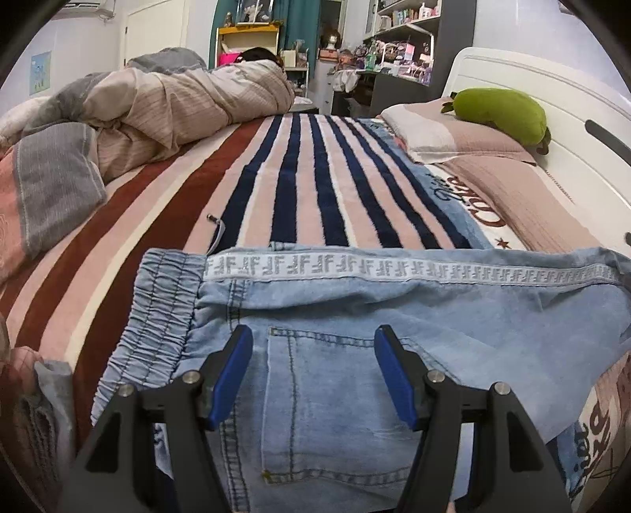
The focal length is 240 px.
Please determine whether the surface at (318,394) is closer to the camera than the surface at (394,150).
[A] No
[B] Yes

[B] Yes

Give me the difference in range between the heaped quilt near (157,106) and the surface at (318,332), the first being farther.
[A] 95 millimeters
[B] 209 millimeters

[B] 209 millimeters

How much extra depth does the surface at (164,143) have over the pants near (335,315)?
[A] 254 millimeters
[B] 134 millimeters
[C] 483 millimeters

[A] 254 millimeters

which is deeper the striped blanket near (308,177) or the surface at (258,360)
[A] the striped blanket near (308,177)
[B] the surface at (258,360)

[A] the striped blanket near (308,177)

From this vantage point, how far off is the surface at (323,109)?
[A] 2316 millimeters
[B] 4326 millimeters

[A] 2316 millimeters

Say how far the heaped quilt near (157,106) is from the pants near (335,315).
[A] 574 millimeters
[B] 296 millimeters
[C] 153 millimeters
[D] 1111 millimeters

[A] 574 millimeters

